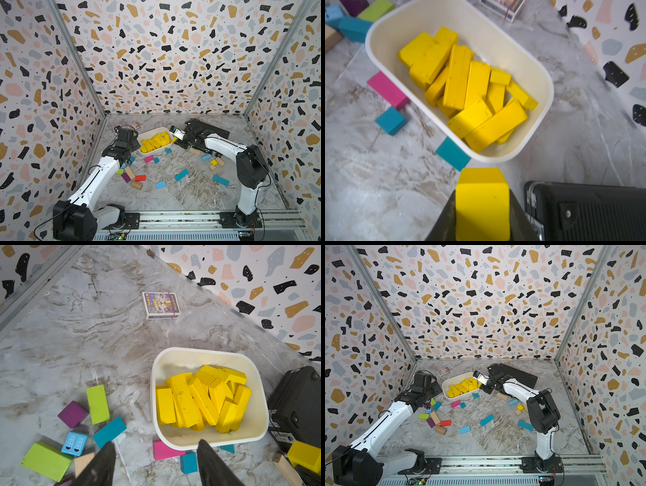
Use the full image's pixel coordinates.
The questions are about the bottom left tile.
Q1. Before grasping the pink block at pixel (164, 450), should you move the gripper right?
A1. yep

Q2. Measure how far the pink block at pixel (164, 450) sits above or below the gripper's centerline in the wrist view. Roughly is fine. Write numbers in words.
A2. down by one hundred forty-five millimetres

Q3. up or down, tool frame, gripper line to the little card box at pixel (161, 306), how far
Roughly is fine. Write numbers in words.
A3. up by seventy-one millimetres

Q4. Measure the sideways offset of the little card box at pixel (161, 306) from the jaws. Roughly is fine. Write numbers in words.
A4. right by eleven millimetres

